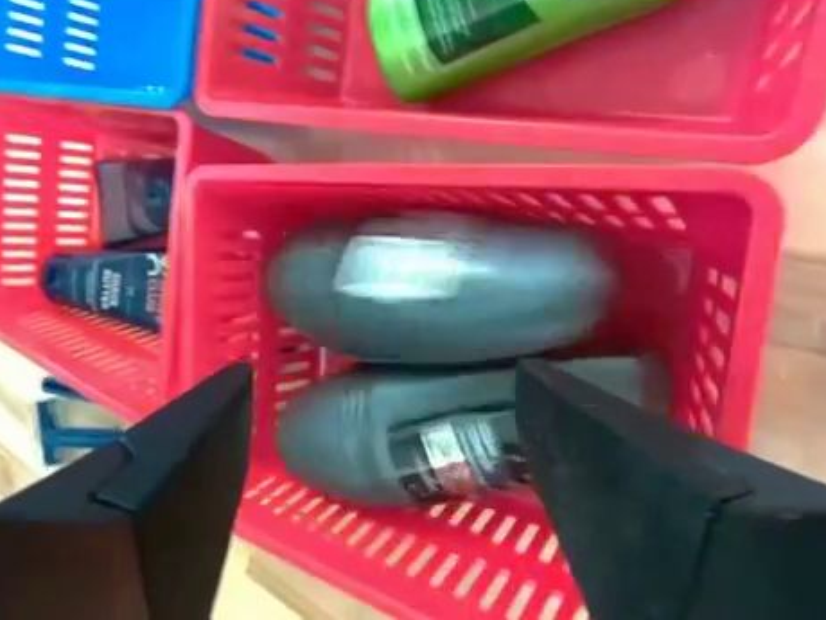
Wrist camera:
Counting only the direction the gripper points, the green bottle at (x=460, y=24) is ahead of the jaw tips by 0.075 m.
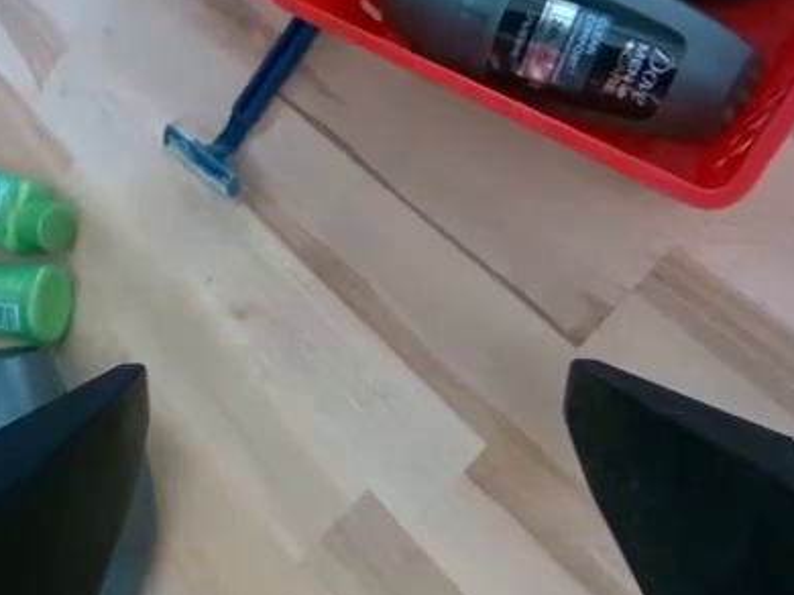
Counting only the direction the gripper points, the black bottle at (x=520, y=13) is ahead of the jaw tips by 0.111 m.
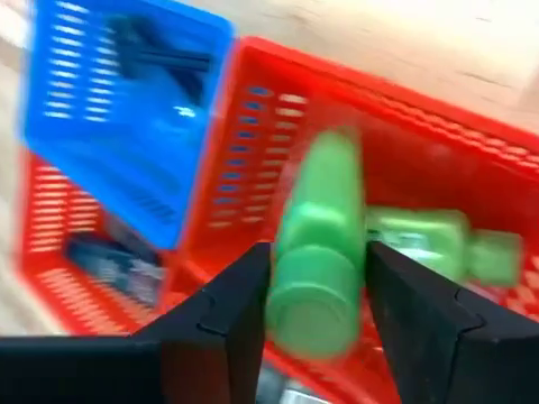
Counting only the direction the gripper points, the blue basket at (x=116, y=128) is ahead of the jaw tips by 0.174 m.
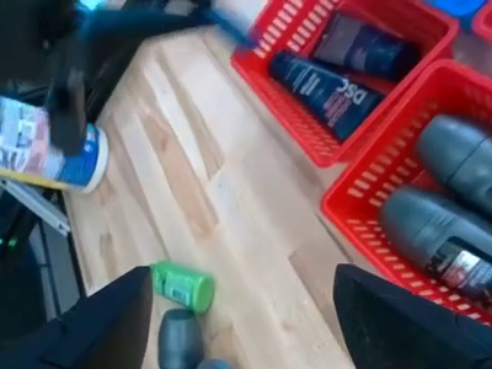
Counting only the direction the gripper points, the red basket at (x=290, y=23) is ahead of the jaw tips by 0.283 m.
